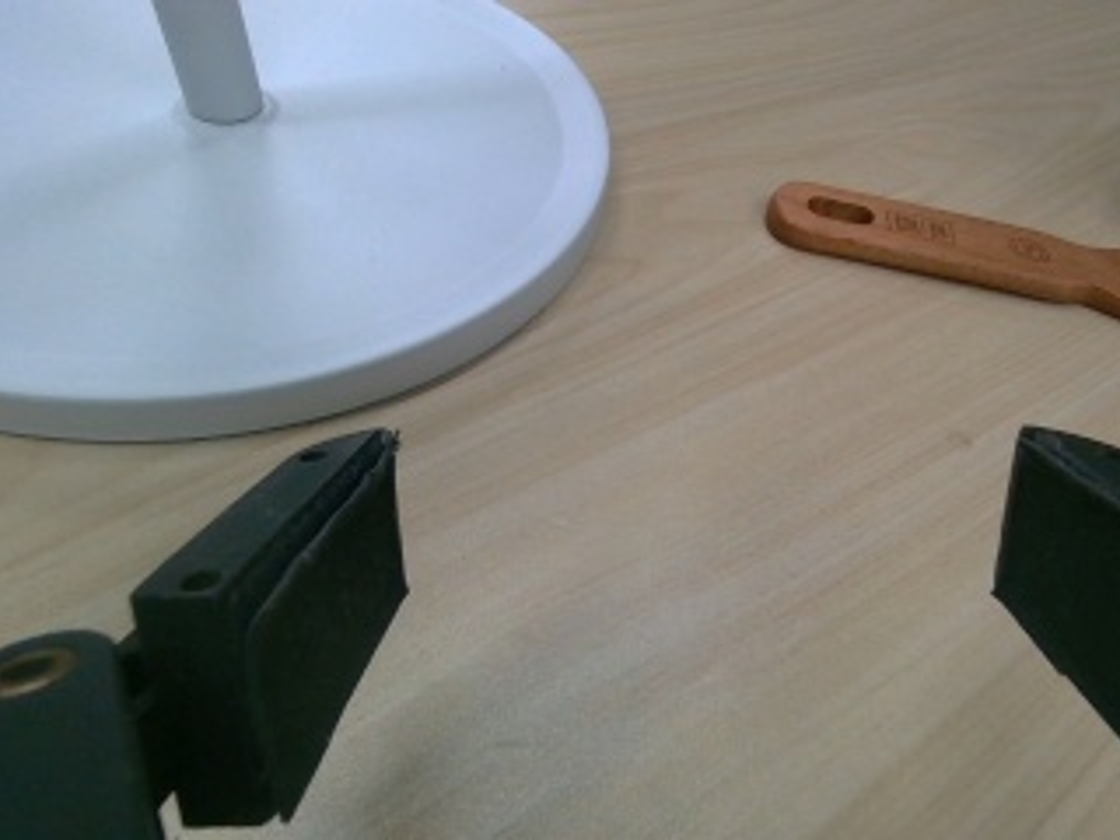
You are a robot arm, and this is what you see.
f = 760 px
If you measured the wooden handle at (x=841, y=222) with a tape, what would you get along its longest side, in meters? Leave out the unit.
0.099
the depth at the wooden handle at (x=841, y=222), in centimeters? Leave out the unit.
22.1
